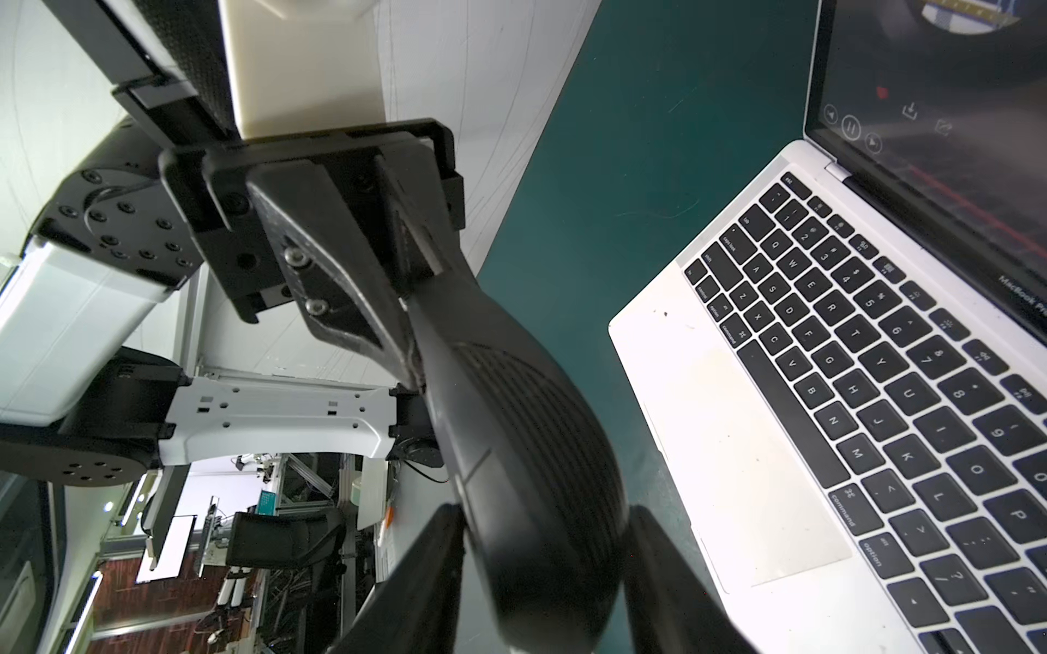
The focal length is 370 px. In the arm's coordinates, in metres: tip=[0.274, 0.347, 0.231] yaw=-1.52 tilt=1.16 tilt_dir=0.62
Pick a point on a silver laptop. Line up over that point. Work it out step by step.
Silver laptop: at (830, 346)
Where the gripper would land: (814, 514)
Error right in the picture ≈ 0.033 m
Error up in the picture ≈ 0.088 m
Picture right, in the arm's axes = (cos(yaw), sin(yaw)) = (cos(-1.52), sin(-1.52)) = (0.051, -0.999)
Picture up, in the arm's axes = (-sin(yaw), cos(yaw)) = (0.999, 0.051)
Move = error right × picture right + error up × picture up = 0.033 × (0.051, -0.999) + 0.088 × (0.999, 0.051) = (0.090, -0.028) m
New position = tip + move = (0.274, 0.347) + (0.090, -0.028) = (0.364, 0.319) m
Length of the move = √(0.090² + (-0.028)²) = 0.094 m
Lined up already (within 0.02 m)? 0.094 ≥ 0.02, so no
